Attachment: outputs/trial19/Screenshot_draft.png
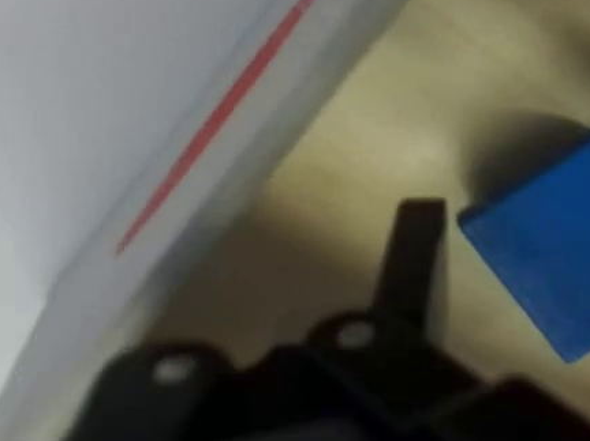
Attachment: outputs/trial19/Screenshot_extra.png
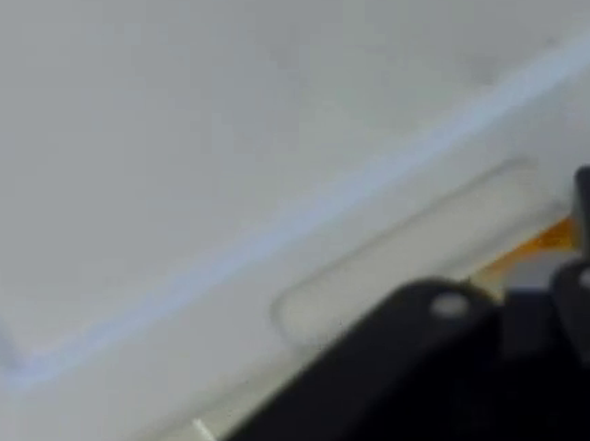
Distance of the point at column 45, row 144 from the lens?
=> Approximately 8.0 inches
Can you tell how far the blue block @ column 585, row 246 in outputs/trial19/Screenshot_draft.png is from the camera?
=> Approximately 6.8 inches
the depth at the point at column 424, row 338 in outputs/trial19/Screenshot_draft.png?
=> Approximately 4.6 inches
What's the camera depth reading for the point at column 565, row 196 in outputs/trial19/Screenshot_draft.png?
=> Approximately 6.7 inches
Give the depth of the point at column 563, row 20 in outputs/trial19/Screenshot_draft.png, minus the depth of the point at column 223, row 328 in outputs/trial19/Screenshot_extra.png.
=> -1.3 inches
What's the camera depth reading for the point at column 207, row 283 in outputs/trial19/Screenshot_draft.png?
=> Approximately 7.7 inches
